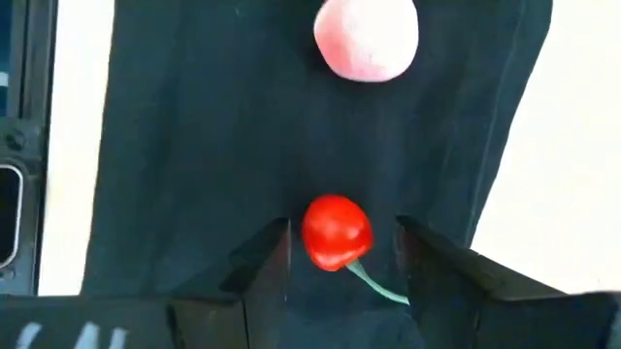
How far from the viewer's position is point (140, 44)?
122 mm

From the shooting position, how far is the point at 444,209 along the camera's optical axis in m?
0.12

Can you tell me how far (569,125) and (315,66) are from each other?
9.5 cm

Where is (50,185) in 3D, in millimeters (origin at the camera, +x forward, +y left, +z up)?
(138, 118, -5)

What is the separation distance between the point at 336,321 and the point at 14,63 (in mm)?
174

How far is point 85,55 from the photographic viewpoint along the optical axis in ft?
0.43

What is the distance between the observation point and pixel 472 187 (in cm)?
11.4

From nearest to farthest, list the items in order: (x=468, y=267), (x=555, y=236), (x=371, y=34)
(x=468, y=267) → (x=371, y=34) → (x=555, y=236)

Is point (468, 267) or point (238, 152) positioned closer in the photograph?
point (468, 267)

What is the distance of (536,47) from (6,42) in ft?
0.70

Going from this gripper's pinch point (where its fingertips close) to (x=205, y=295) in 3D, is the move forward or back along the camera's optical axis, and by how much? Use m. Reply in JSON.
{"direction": "back", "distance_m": 0.052}

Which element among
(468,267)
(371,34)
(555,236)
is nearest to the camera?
(468,267)

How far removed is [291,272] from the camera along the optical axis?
0.12 metres

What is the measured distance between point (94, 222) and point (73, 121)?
45 millimetres

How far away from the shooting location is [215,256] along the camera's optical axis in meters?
0.12

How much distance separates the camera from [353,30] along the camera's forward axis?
0.10m

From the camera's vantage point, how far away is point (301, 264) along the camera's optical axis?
116 mm

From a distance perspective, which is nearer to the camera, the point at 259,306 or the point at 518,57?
the point at 259,306

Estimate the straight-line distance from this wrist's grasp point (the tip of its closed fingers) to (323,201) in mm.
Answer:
13

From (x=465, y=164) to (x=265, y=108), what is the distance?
0.246 ft

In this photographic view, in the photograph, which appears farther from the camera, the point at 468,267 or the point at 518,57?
the point at 518,57

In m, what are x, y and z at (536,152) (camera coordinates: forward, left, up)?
(0.116, -0.082, 0.008)

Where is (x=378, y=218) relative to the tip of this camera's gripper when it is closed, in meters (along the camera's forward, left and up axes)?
(0.005, -0.012, 0.003)

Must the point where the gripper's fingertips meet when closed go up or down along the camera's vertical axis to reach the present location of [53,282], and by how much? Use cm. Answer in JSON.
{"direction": "down", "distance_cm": 3.0}

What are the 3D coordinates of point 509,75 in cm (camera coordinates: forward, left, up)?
(11.2, -6.9, 3.6)

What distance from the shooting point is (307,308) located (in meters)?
0.12

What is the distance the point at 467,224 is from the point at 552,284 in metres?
0.04
